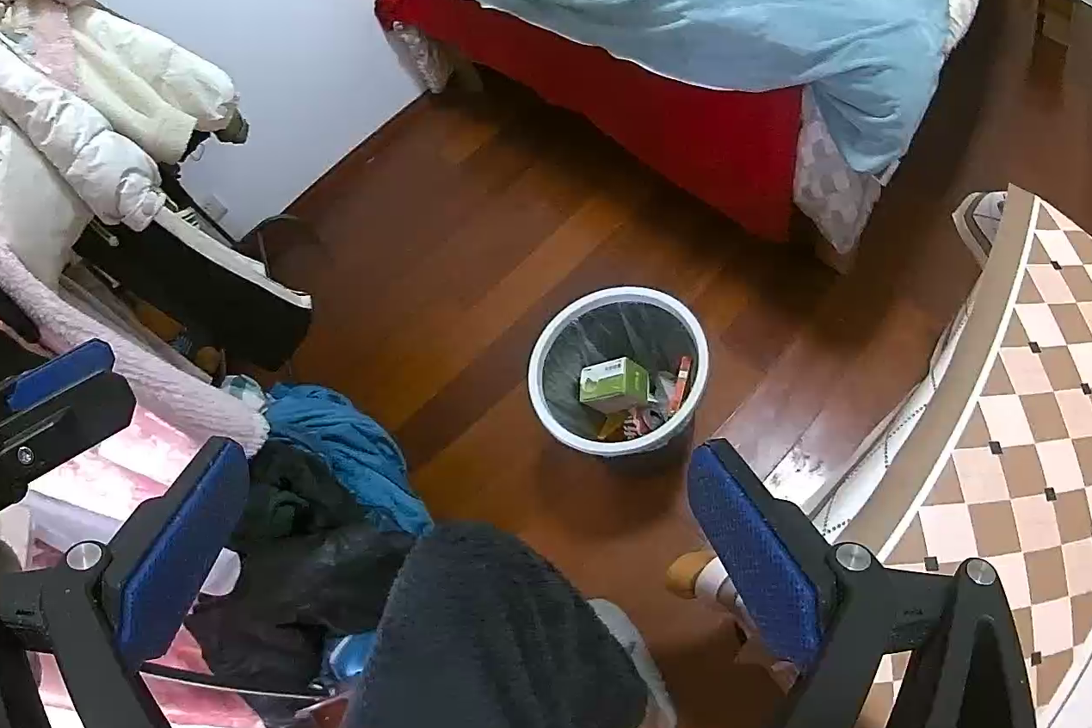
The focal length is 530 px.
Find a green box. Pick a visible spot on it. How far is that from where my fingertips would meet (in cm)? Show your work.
Where the fingertips would meet: at (472, 437), depth ~ 12.9 cm
Green box: at (611, 387), depth ~ 77.2 cm
Forward = object depth - fingertip depth = 77.2 - 12.9 = 64.3 cm
Right of the fingertips ~ 21.4 cm
Down from the fingertips ~ 11.0 cm
Distance = sqrt(forward**2 + right**2 + down**2) = sqrt(64.3**2 + 21.4**2 + 11.0**2) = 68.7 cm
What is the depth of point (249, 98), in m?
1.55
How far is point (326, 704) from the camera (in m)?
0.66
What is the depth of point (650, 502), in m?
0.80
